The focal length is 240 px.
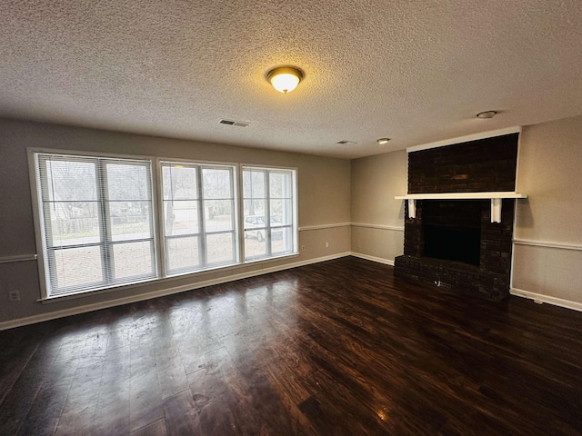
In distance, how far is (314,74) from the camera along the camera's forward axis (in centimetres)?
200

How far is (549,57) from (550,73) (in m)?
0.33

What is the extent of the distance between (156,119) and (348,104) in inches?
92.3

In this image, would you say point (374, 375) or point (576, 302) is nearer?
point (374, 375)

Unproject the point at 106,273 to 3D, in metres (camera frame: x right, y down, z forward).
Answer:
(-2.70, 0.82, 3.50)

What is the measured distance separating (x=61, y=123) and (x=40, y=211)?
3.80 feet

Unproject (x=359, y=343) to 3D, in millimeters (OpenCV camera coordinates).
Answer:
(714, 1310, 2488)

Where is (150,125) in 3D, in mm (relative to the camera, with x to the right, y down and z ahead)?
(-1902, -1249, 3238)

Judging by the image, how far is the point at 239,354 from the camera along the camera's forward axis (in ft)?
7.74

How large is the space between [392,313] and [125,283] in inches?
151

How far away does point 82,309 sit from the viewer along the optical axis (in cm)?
330

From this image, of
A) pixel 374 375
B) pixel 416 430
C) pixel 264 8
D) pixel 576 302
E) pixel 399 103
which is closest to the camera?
pixel 264 8

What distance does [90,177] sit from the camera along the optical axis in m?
3.33

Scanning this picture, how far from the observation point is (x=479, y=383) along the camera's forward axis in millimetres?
1925

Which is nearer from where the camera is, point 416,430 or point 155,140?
point 416,430

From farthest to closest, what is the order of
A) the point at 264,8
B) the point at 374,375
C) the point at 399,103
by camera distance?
the point at 399,103 → the point at 374,375 → the point at 264,8

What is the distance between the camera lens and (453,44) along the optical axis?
163 centimetres

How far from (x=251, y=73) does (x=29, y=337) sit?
148 inches

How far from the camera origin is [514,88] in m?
2.25

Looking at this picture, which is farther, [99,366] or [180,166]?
[180,166]

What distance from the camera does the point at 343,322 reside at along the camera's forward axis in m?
2.91

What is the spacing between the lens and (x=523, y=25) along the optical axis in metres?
1.45

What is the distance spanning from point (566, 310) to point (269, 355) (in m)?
3.91
